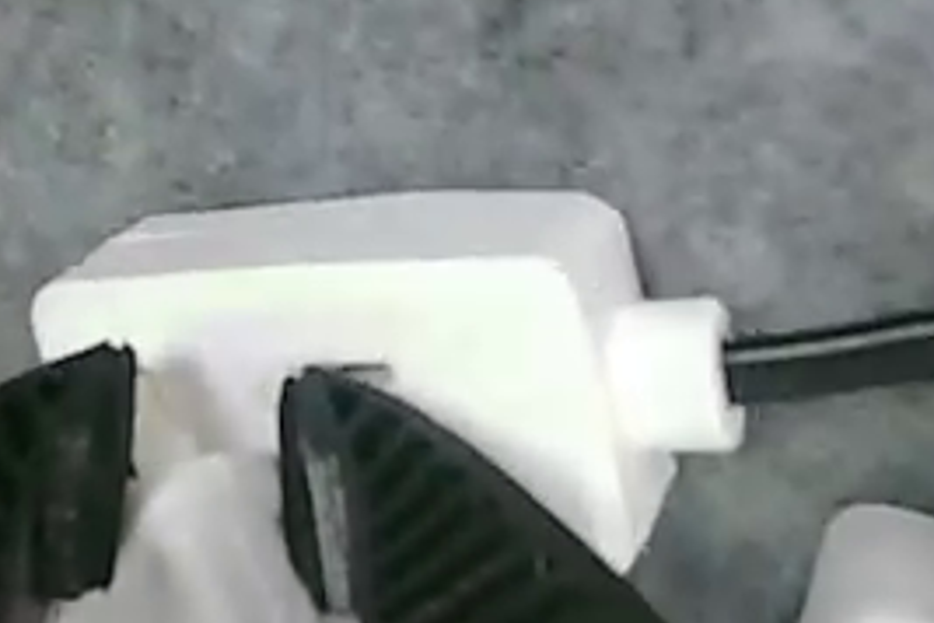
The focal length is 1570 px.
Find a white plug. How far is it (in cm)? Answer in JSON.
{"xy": [487, 306], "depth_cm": 11.9}
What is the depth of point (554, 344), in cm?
11.9
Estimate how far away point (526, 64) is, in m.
0.130
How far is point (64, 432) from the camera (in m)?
0.111
